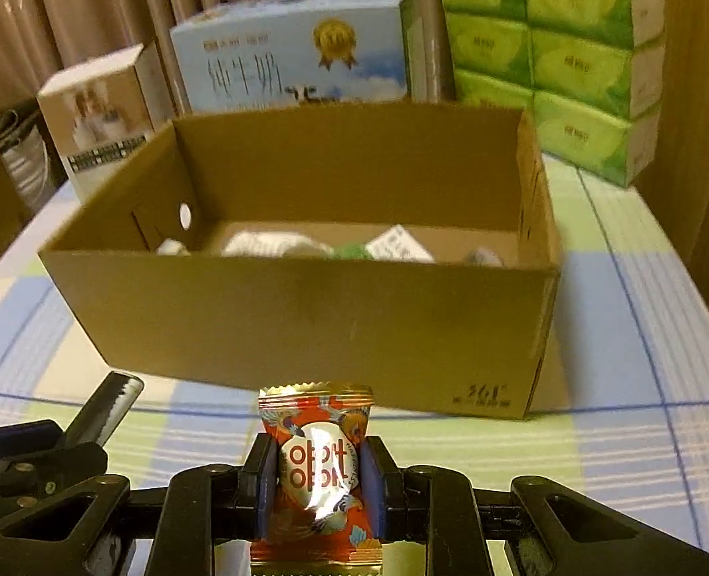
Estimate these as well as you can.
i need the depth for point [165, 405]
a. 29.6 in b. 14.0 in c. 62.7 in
b.
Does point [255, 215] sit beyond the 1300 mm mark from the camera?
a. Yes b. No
b.
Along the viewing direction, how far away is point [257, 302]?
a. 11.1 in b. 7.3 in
a.
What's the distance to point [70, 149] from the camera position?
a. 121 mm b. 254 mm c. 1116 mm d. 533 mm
d.
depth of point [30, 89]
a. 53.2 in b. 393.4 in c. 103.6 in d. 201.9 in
a.
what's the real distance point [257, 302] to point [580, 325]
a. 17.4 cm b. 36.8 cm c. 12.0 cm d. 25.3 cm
d.
